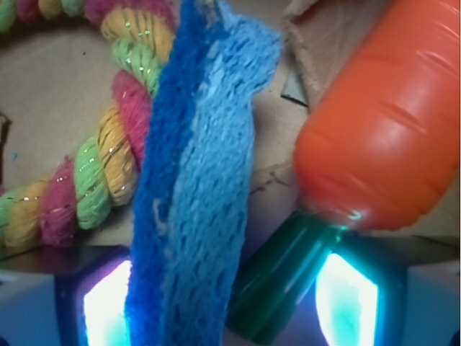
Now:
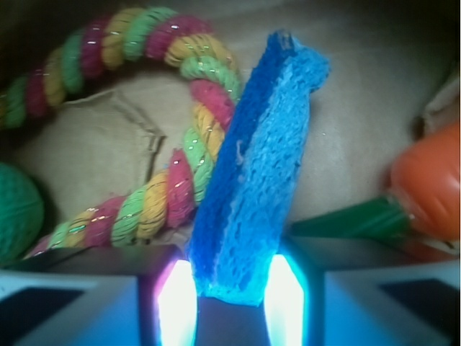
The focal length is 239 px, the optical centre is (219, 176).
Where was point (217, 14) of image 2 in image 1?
out of view
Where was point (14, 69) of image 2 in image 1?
out of view
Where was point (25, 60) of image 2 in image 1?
out of view
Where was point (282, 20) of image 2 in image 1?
out of view
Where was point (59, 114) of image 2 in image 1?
out of view
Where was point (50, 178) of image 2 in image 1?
out of view
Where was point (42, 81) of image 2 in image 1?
out of view
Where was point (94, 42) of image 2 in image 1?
out of view
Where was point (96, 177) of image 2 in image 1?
out of view
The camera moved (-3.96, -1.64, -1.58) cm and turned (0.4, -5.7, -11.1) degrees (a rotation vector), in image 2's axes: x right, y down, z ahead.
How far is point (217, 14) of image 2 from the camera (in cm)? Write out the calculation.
In image 1: out of view, so can't triangulate
Depth ≈ 9.2 cm
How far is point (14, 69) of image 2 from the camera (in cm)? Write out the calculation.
In image 1: out of view, so can't triangulate
Depth ≈ 9.3 cm
